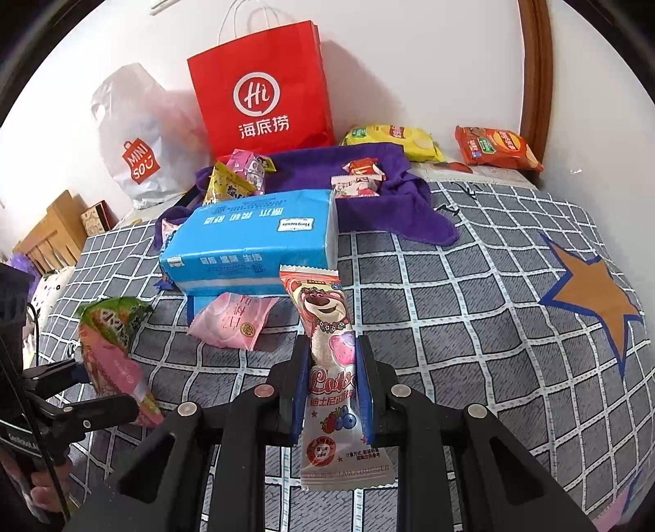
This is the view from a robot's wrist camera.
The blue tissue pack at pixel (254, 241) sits 18.1 centimeters from the camera.
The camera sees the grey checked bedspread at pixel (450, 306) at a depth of 18.3 centimeters.
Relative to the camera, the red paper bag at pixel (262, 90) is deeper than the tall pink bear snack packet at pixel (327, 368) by 22.1 centimeters.
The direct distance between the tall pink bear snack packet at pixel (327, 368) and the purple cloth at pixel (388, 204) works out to 18.5 centimeters.
